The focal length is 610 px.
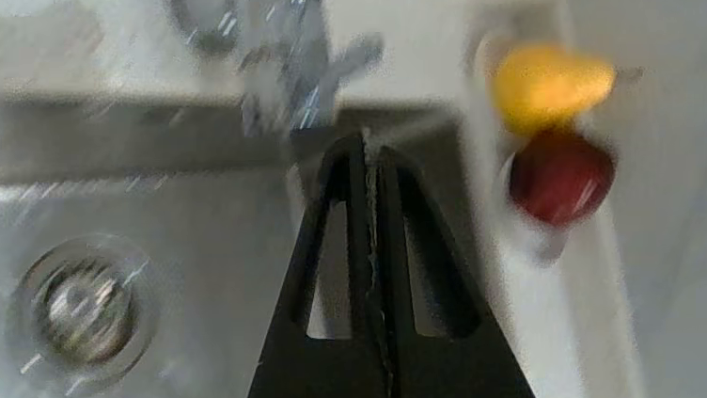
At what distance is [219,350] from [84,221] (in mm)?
169

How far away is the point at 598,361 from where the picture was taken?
1.860ft

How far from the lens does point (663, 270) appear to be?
0.542 meters

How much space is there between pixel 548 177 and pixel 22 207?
0.416 m

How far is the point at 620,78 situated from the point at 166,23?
0.407 metres

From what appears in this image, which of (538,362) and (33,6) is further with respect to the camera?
(538,362)

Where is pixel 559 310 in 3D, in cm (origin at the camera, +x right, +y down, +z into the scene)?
(18.5, 10.0, 57.2)

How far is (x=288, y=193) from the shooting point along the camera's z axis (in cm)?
65.0

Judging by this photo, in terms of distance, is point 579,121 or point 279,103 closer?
point 279,103

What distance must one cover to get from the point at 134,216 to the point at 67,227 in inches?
2.37

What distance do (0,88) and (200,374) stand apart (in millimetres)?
350

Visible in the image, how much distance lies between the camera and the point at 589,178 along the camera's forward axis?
50.4cm

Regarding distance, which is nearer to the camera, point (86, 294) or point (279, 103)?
point (279, 103)

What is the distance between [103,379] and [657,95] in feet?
1.692

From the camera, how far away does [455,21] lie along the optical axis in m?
0.529

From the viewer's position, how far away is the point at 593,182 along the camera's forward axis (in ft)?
1.657

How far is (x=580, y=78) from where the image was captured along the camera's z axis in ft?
1.706

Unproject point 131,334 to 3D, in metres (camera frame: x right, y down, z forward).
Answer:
(-0.186, 0.113, 0.500)

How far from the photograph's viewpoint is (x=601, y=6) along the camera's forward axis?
563mm

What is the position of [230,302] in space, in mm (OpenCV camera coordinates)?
(-117, 97, 574)

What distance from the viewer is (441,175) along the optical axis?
52.3 centimetres
